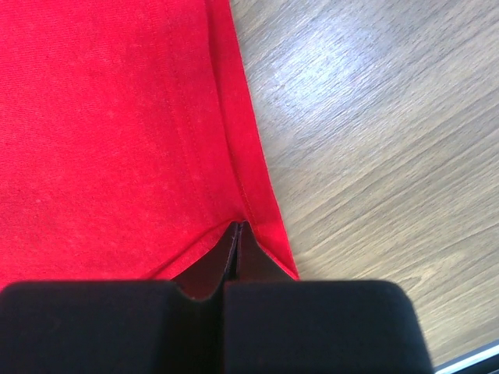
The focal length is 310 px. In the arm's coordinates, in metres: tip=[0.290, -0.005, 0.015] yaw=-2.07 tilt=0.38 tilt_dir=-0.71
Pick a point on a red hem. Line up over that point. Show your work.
Red hem: pixel (253, 195)
Going straight down, the gripper lands at: (238, 222)
Offset right in the picture ≈ 0.007 m
Offset up in the picture ≈ 0.016 m
Picture right, in the arm's axes = (cos(yaw), sin(yaw)) = (cos(-2.07), sin(-2.07)) = (-0.479, -0.878)
Picture up, in the arm's axes = (-sin(yaw), cos(yaw)) = (0.878, -0.479)
Move = offset right × picture right + offset up × picture up = 0.007 × (-0.479, -0.878) + 0.016 × (0.878, -0.479) = (0.011, -0.014) m
Goal = tip + move = (0.290, -0.005) + (0.011, -0.014) = (0.301, -0.019) m
Distance to move = √(0.011² + (-0.014)²) = 0.018 m
Already lined up (within 0.02 m)? 0.018 < 0.02, so yes
